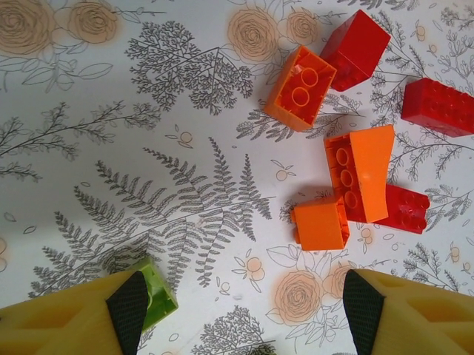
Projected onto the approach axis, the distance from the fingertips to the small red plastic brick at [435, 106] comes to 16.6 cm.
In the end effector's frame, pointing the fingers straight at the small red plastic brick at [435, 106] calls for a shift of 15.7 cm to the right and 2.3 cm up.
